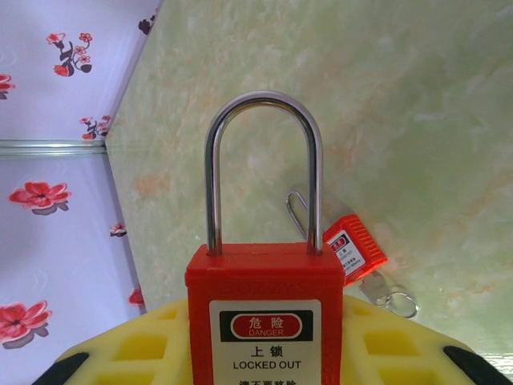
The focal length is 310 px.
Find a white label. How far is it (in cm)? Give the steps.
Location: (266, 341)
Edges: (212, 342), (321, 342)
Size in pixels = 321 − 212 = 109 px
True size ≈ 2.6 cm
Distance = focal length × true size / size in pixels = 310 × 2.6 / 109 = 7.4 cm
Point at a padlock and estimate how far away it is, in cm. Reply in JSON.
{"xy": [266, 301], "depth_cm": 7.3}
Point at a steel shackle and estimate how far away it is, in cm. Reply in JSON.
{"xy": [248, 100], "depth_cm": 8.2}
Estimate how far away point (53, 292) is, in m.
0.670
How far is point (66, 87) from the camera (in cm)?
61.8
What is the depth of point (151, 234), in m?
0.599
